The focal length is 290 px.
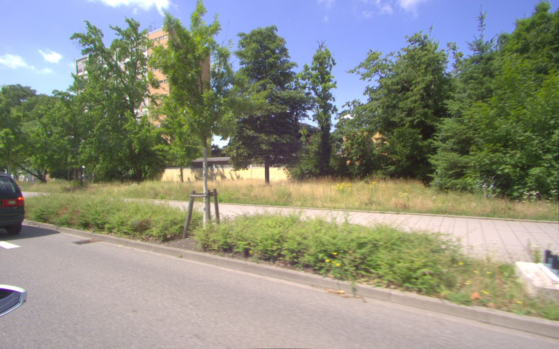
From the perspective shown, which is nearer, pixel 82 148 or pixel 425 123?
pixel 425 123

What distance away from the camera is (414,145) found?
18.5 m

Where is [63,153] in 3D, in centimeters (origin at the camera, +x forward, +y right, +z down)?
(2649, -2003, -237)

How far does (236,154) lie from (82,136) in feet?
62.0

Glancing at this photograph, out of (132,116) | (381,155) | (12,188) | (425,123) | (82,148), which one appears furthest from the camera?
(82,148)

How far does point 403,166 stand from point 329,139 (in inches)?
242

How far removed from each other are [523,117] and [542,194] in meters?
2.54

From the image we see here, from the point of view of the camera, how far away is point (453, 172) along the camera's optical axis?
40.9 ft

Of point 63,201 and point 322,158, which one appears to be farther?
point 322,158

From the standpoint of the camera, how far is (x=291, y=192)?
1494 cm

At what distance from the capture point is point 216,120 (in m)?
6.72

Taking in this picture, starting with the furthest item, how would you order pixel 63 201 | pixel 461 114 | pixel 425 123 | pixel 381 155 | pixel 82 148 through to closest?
pixel 82 148, pixel 381 155, pixel 425 123, pixel 461 114, pixel 63 201

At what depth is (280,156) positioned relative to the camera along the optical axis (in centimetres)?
1930

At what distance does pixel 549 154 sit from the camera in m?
9.63

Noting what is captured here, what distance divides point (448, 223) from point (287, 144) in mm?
11907

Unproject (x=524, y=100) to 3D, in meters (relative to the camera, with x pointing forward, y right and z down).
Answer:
(10.77, 9.22, -2.87)

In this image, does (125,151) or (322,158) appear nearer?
(322,158)

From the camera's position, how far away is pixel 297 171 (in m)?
27.1

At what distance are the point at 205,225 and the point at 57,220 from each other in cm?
587

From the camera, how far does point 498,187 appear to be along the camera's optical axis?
1122 cm

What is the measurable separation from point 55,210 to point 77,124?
2280 cm

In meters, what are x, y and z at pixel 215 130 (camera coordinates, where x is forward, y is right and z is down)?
(6.29, -1.42, -1.05)

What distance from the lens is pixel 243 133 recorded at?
18514 mm
